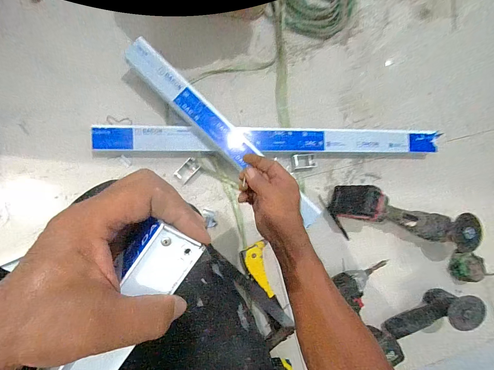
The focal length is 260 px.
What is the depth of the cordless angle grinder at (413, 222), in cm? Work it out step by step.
Edges: (326, 207), (482, 229)
Actual size ≈ 41.0 cm
Apparent size = √((482 - 326)² + (229 - 207)²) = 158 px
Depth = focal length · actual size / apparent size = 260 · 41.0 / 158 = 67.5 cm
